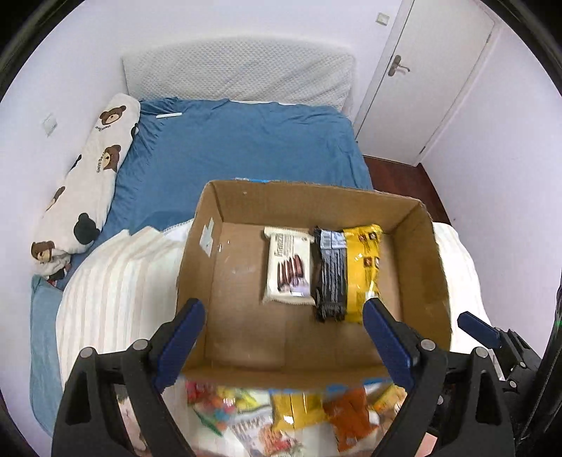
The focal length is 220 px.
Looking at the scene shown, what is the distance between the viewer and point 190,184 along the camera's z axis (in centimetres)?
83.7

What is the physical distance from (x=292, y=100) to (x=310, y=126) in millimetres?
330

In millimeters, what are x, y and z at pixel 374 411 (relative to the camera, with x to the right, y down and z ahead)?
(144, 276, 240)

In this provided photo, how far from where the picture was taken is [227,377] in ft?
0.66

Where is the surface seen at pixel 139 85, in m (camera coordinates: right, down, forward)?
(-1.039, -1.102, 1.001)

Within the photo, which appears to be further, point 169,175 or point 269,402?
point 169,175

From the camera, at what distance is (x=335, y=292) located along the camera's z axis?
0.29m

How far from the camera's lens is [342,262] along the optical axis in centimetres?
30.5

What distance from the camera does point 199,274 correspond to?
261 millimetres

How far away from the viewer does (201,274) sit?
265mm

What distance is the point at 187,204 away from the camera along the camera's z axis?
0.79m

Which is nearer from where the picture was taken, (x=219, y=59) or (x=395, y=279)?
(x=395, y=279)

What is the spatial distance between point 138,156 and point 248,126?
62.6cm

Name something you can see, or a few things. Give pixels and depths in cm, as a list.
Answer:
- cardboard box (197, 281): 25.3 cm
- bed (246, 147): 97.4 cm
- chocolate bag (351, 270): 30.0 cm

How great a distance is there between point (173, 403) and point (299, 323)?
23.7cm

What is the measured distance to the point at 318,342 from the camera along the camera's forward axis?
281mm

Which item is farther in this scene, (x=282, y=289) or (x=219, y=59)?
(x=219, y=59)

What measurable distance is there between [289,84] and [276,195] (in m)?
1.24
